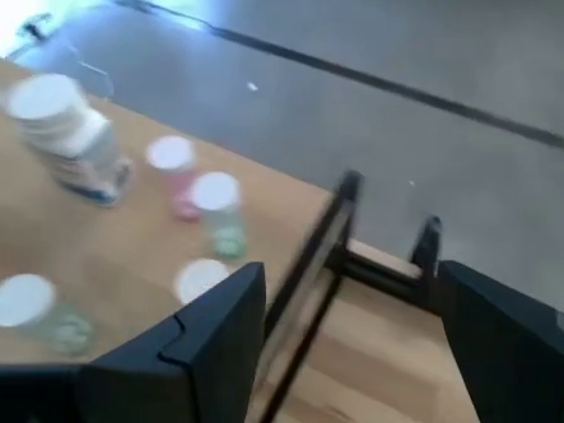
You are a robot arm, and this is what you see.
Operator: If the gripper was sweeping rightward in the camera view to line up with the pink white-capped vial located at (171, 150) and stopped now, which describes its error, overshot or stopped short?
Robot: overshot
Operator: Seen from the camera, in which direction would pushing the bottle located at (65, 130) sideways first bring it nearer to the pink white-capped vial: right or left?
Robot: right
Operator: If the picture were mirrored top-to-bottom, would the pink white-capped vial then sit nearer the bottom edge than the white cap located at (21, 301)?
Robot: yes
Operator: If the white cap located at (21, 301) gets towed away from the middle of the image, which side goes last, left or right?
Robot: right
